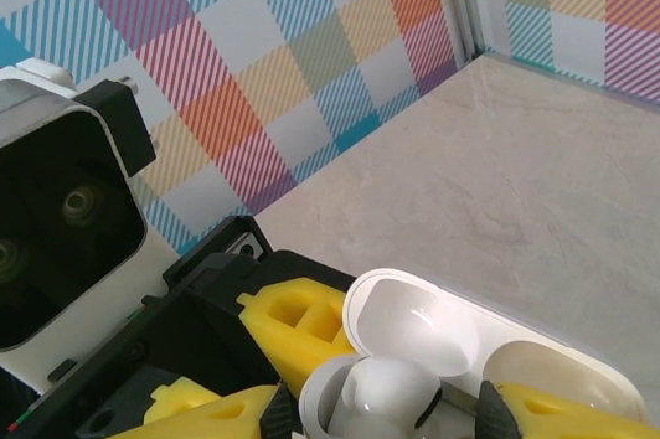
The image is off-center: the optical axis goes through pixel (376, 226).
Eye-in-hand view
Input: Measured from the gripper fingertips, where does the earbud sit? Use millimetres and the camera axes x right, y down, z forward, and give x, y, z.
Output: (1, -4, -6)
